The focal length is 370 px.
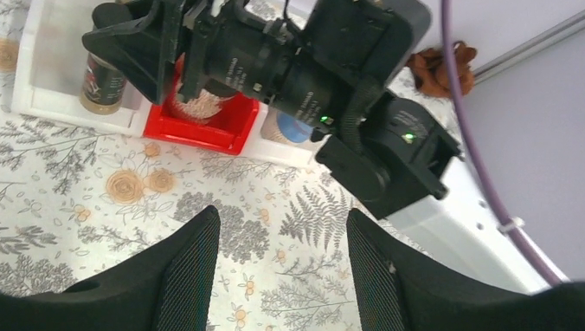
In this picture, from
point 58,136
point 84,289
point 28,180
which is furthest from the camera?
point 58,136

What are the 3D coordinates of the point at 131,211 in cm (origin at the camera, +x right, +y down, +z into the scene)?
(-17.8, 5.1, 40.6)

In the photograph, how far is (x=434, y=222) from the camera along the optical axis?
0.263 metres

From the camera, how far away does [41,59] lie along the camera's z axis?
403 millimetres

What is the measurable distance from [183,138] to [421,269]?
15.09 inches

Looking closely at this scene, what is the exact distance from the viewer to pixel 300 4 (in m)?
0.703

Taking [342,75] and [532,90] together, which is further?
[532,90]

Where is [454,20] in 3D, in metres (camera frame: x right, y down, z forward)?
(0.335, -0.300, 0.768)

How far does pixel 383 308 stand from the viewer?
0.308 feet

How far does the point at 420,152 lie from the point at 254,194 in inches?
11.35

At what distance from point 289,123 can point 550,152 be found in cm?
62.9

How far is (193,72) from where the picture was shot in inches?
10.56

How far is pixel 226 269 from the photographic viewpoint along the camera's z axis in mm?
447

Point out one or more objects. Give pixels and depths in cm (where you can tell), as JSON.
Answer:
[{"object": "clear jar", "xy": [200, 107]}, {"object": "red bin", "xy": [224, 133], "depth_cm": 45.6}, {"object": "held jar", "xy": [105, 81], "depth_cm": 32.7}]

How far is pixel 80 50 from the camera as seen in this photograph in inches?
16.91

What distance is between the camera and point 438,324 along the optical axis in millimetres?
61

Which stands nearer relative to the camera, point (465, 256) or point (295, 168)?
point (465, 256)

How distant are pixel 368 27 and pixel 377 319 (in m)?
0.178
